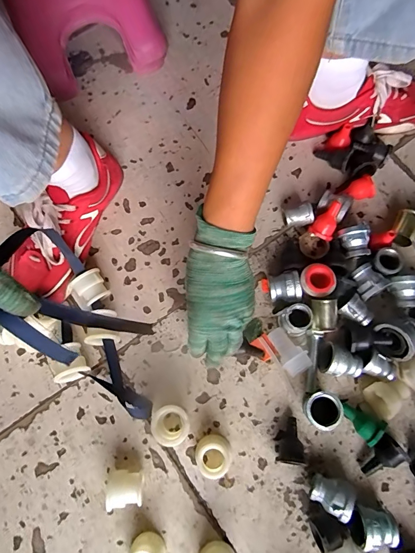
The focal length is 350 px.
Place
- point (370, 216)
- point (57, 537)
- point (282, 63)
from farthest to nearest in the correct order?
1. point (370, 216)
2. point (57, 537)
3. point (282, 63)

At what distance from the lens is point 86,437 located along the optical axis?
0.436 meters

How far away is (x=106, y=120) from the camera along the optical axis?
566 mm

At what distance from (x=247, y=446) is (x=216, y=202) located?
0.294 metres

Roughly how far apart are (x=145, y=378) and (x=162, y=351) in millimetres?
39

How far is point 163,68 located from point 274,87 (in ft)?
1.318

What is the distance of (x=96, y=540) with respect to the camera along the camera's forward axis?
40.5cm

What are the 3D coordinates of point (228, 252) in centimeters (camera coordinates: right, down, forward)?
(2.1, -2.5, 36.0)

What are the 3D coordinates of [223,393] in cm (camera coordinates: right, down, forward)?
(2.0, 14.8, 44.7)

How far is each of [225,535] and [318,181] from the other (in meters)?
0.478

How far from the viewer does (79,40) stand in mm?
610

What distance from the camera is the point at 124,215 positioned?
1.701 ft

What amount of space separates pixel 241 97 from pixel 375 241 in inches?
11.19

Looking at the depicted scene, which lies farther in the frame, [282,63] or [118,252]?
[118,252]

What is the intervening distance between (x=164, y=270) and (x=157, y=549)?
1.068 ft

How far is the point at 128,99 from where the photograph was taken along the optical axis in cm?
58.0

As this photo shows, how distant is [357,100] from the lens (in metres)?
0.473

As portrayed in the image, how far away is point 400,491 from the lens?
1.343 ft

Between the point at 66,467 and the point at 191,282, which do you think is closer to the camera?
the point at 191,282

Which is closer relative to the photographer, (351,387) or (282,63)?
(282,63)

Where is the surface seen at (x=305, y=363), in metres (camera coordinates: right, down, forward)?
(0.119, 0.106, 0.432)

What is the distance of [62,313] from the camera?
301 mm

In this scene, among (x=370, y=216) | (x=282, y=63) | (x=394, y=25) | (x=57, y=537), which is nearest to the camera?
(x=282, y=63)
